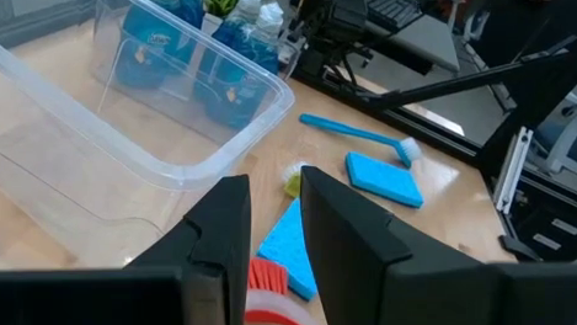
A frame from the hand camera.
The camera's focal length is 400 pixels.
Relative to the camera, the sponge at pixel (379, 179) sits at a depth of 544 mm.
Along its longest axis, the sponge at pixel (379, 179) measures 107 mm.
From where the picture was taken, the blue bottle at pixel (239, 21) is about 500 mm away.
